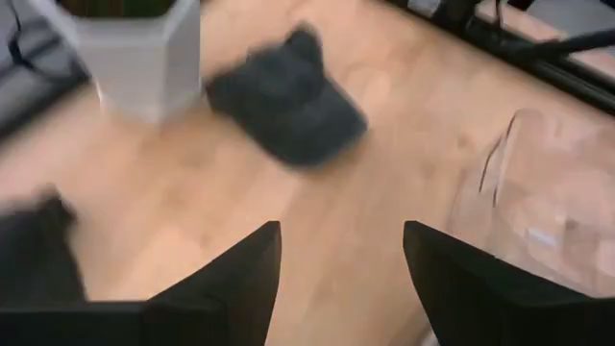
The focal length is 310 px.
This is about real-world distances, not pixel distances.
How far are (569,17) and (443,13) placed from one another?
1.222ft

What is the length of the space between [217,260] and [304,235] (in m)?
0.285

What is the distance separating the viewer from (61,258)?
27.2 centimetres

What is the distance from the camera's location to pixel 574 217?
1.419 ft

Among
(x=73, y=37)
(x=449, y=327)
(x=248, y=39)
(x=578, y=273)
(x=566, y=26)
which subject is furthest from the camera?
(x=566, y=26)

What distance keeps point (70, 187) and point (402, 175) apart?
39.5 centimetres

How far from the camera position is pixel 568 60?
22.45 inches

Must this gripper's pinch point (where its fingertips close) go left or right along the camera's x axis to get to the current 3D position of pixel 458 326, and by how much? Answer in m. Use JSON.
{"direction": "right", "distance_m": 0.026}

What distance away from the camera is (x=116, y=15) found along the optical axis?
11.25 inches

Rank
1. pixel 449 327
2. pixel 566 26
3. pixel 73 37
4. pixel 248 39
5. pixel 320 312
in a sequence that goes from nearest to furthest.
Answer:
1. pixel 449 327
2. pixel 73 37
3. pixel 320 312
4. pixel 248 39
5. pixel 566 26

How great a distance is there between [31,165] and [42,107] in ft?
0.269

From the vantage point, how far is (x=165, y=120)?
383 millimetres

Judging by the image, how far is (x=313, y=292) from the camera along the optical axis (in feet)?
1.078

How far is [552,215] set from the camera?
0.428m

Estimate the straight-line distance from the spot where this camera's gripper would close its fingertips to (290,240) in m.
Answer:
0.250

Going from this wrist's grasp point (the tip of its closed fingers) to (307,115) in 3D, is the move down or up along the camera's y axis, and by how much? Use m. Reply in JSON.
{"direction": "up", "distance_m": 0.093}

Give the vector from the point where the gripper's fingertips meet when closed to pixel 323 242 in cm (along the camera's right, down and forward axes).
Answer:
(0.5, 5.7, 24.7)

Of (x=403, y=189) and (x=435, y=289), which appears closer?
(x=435, y=289)

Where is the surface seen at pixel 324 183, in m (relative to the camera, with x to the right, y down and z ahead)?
(0.018, 0.009, 0.393)

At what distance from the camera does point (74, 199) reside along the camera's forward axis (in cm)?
33.2

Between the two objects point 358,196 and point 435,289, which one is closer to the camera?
point 435,289

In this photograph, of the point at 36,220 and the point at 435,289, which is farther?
the point at 36,220

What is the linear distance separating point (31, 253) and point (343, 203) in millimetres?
302

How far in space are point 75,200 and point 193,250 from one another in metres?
0.140

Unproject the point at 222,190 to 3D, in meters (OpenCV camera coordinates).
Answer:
(-0.103, 0.017, 0.366)

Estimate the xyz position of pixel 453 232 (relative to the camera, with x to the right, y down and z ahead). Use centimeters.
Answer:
(18.0, 7.1, 39.0)

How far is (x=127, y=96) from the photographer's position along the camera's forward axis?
0.341 metres
